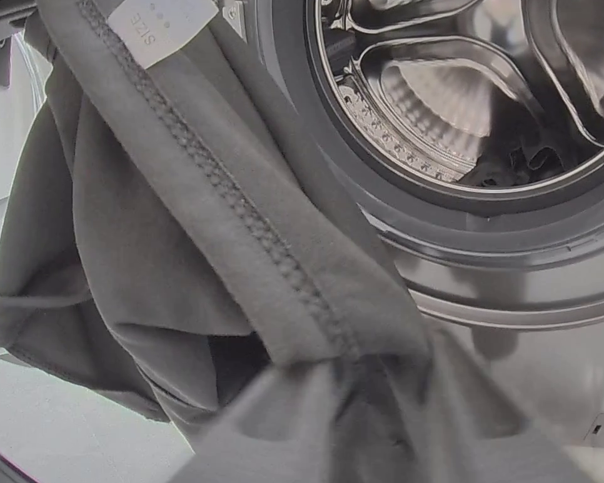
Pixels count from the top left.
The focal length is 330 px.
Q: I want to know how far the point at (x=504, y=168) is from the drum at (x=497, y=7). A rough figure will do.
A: 23 cm.
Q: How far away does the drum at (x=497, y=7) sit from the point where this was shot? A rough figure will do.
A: 29 cm.
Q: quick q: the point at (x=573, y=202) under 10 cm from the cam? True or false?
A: False.
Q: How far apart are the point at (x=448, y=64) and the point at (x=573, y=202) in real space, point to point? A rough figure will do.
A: 31 cm.
